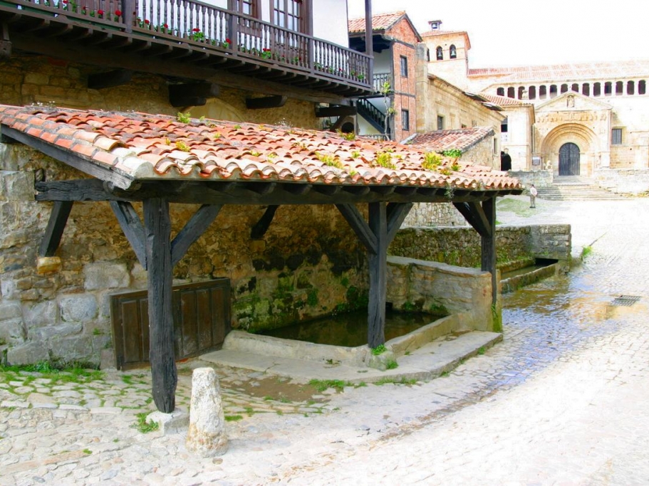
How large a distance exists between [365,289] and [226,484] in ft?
21.6

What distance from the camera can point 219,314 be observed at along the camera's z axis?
24.4 feet

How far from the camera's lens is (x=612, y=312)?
420 inches

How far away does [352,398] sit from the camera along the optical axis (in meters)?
5.77

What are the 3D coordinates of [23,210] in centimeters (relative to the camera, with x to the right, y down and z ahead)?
(-290, -31, 568)

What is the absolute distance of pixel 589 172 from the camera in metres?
45.4

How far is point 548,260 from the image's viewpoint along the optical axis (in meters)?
16.3

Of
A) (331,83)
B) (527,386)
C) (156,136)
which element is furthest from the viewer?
(331,83)

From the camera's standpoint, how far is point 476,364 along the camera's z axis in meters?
7.23

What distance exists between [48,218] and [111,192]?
1.63 m

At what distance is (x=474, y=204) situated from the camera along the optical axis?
850cm

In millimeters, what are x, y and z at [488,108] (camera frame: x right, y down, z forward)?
(9096, -7480, 33133)

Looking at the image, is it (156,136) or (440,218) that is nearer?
(156,136)

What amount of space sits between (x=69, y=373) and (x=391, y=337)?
4.36m

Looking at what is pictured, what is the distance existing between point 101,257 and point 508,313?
728 cm

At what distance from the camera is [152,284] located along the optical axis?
4587mm

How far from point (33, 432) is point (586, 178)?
35.0 m

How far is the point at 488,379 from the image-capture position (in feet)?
21.9

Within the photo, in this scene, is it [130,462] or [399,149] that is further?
[399,149]

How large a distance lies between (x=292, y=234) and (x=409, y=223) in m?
8.62

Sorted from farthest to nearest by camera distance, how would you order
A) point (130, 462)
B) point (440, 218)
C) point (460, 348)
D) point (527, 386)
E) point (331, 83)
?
point (440, 218) > point (331, 83) > point (460, 348) > point (527, 386) > point (130, 462)

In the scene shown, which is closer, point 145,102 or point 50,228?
point 50,228

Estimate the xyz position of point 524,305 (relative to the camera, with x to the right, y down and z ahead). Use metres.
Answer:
(3.85, 1.20, 11.48)
